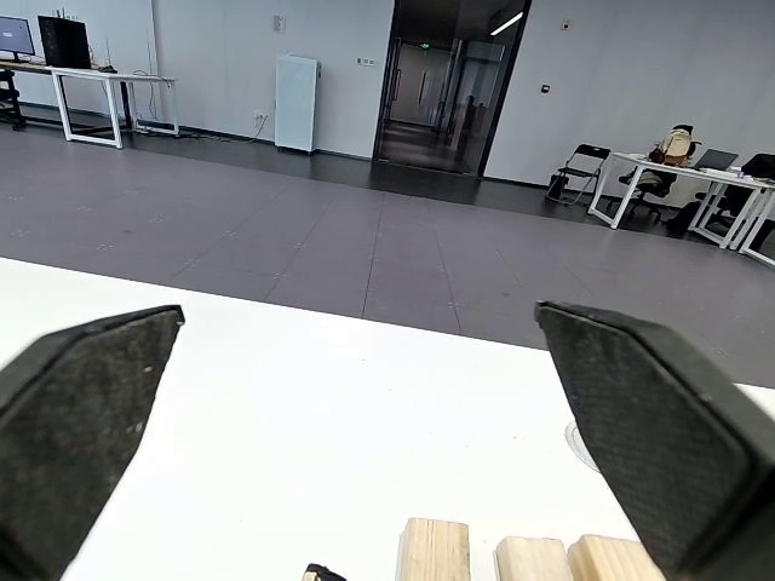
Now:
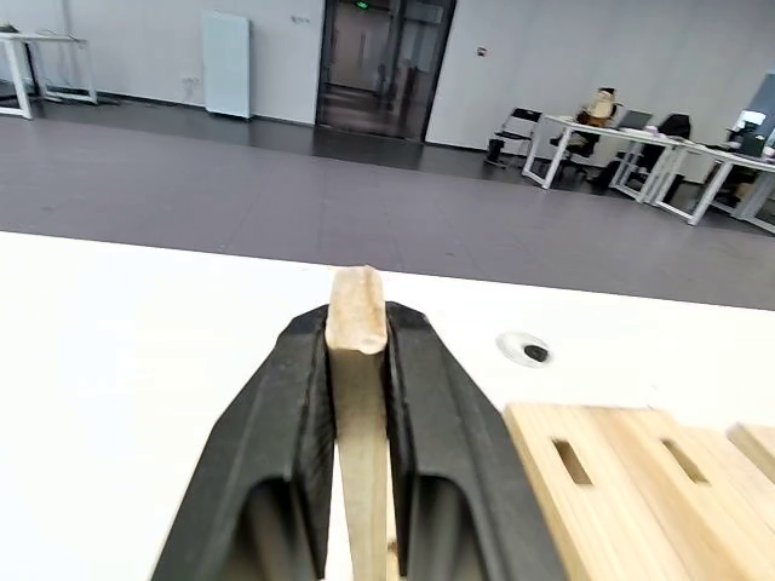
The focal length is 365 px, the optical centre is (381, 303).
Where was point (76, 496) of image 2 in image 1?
out of view
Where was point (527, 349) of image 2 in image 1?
hidden
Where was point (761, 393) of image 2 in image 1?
out of view
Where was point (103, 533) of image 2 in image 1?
out of view
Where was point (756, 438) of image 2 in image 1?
out of view
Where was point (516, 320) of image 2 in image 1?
hidden
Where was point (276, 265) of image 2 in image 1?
[318, 321]
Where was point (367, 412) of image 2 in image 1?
out of view
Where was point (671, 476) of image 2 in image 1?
out of view
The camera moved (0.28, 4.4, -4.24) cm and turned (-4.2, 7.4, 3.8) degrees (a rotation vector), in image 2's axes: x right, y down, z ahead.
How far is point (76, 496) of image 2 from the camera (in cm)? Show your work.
Same point in image 1: out of view, so can't triangulate
Estimated depth ≈ 20.3 cm
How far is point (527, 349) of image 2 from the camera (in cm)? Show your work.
Same point in image 1: hidden, so can't triangulate
Estimated depth ≈ 40.4 cm
